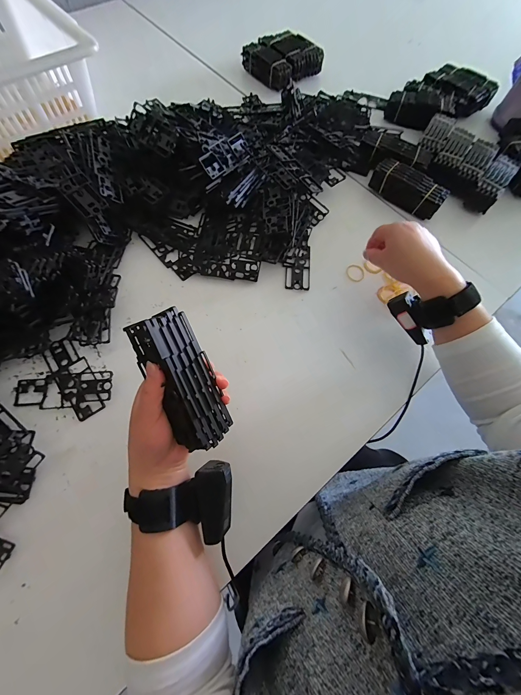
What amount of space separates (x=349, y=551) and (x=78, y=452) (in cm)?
32.1

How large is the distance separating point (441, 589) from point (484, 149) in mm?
709

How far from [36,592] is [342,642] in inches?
12.44

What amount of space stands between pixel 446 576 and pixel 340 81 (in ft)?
6.393

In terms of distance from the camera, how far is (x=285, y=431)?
41.8 cm

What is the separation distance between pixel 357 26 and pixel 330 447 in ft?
5.923

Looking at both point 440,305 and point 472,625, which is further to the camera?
point 440,305

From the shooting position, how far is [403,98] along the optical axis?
23.67 inches

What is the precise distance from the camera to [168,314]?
25.8 cm

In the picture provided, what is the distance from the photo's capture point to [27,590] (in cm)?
30.3

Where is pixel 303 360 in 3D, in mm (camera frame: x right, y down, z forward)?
(63, 19, 432)

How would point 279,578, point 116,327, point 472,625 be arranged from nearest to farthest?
point 472,625 → point 279,578 → point 116,327

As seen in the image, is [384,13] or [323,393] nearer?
[323,393]

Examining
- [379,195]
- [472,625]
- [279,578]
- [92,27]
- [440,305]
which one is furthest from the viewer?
[92,27]

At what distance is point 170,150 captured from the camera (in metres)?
0.454

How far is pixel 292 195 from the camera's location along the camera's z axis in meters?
0.478

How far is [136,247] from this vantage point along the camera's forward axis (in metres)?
0.477

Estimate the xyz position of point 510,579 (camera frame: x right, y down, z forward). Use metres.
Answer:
(0.133, 0.123, 0.155)

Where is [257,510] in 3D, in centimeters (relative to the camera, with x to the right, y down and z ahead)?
(-0.4, 20.7, 37.0)

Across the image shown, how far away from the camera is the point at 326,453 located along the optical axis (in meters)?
0.406

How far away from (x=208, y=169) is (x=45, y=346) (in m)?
0.357

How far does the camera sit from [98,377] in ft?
1.272

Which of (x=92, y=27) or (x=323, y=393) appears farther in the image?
(x=92, y=27)
